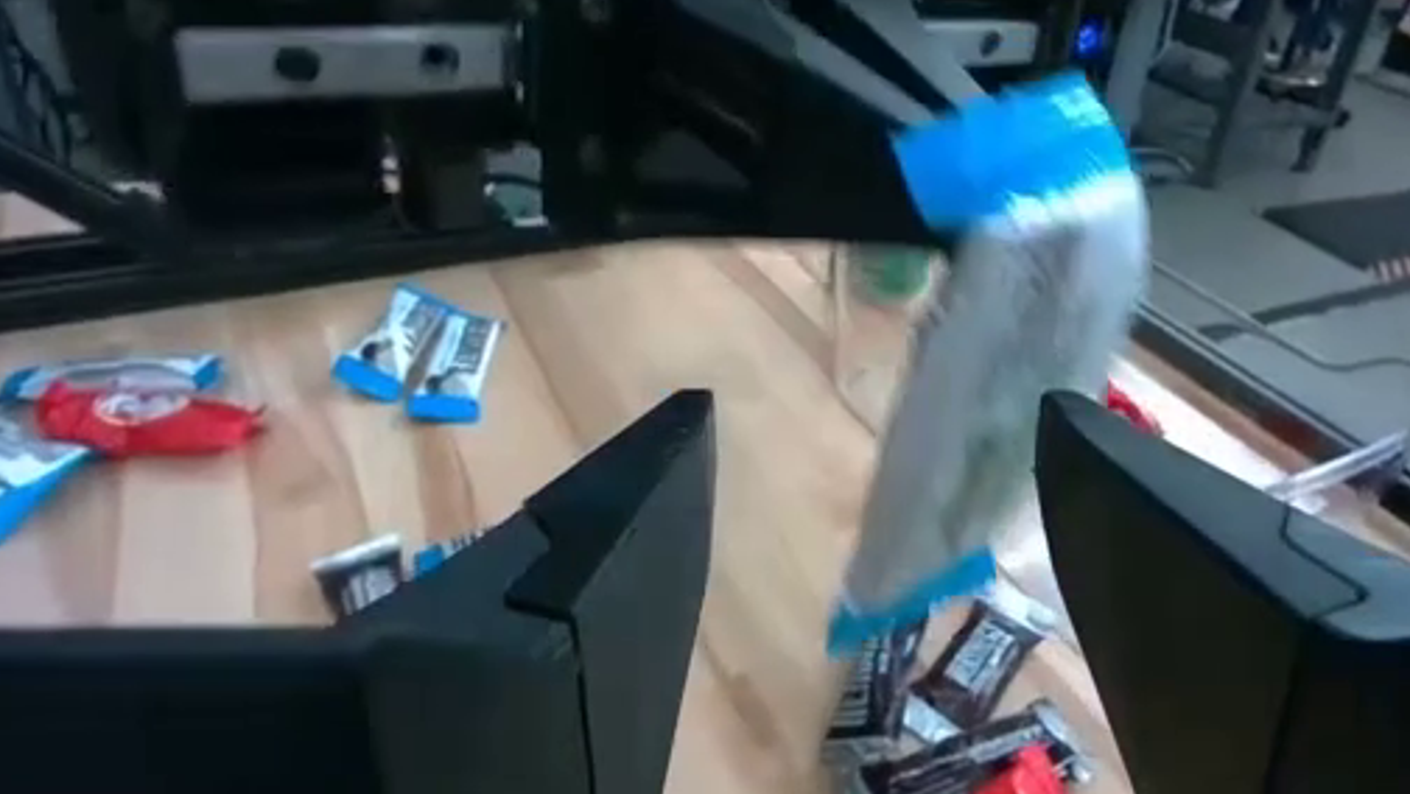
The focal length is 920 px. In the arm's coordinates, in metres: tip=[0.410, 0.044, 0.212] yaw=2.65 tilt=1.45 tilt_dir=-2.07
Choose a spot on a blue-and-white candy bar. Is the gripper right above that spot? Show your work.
Blue-and-white candy bar: pixel (1011, 336)
Where the gripper would land: below the image
Gap right in the image ~ 0.014 m
Gap up in the image ~ 0.016 m
Image right, in the arm's axes = (cos(yaw), sin(yaw)) = (cos(2.65), sin(2.65)) = (-0.882, 0.472)
Image up, in the arm's axes = (-sin(yaw), cos(yaw)) = (-0.472, -0.882)
Move = gap right * image right + gap up * image up = 0.014 * (-0.882, 0.472) + 0.016 * (-0.472, -0.882) = (-0.020, -0.008) m
New position = tip + move = (0.410, 0.044) + (-0.020, -0.008) = (0.390, 0.036) m
Distance to move = sqrt((-0.020)**2 + (-0.008)**2) = 0.022 m
Lined up (within 0.02 m)? 0.022 >= 0.02, so no
